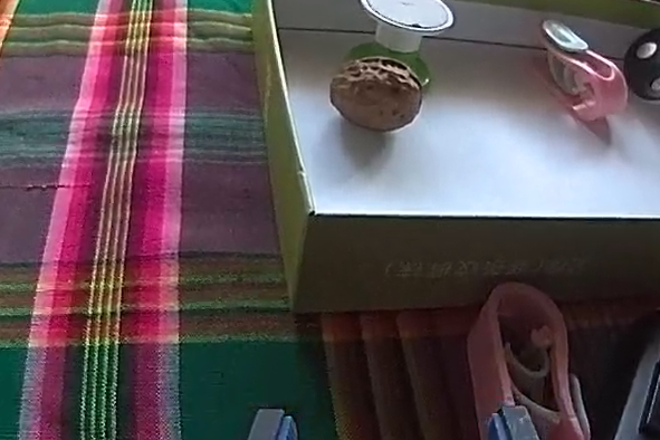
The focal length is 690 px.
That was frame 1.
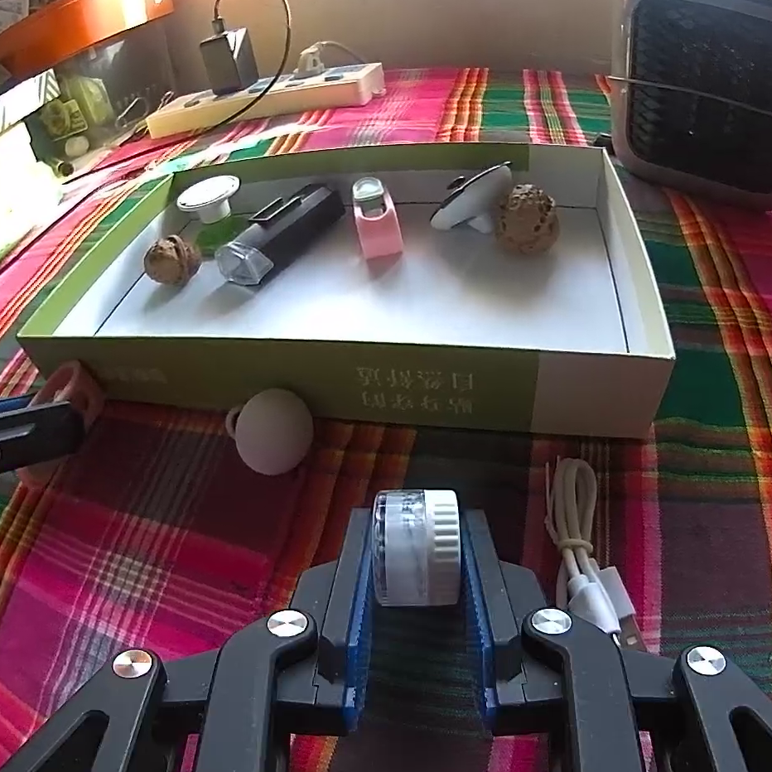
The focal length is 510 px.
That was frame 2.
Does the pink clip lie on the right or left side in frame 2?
left
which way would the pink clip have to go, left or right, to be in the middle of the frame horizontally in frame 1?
left
